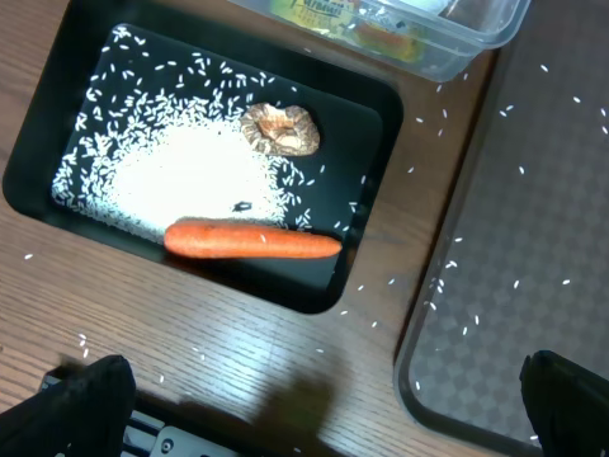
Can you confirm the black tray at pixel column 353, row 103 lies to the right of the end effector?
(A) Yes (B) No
A
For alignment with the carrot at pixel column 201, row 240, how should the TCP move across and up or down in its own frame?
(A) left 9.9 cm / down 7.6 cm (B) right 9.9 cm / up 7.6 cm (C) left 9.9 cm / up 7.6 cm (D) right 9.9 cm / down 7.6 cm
A
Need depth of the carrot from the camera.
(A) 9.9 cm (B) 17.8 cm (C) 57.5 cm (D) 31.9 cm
D
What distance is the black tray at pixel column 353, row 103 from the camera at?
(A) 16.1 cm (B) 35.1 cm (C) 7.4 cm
B
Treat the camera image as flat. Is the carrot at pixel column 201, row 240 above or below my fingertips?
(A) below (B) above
B
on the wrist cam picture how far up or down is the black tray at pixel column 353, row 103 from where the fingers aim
up 1.4 cm
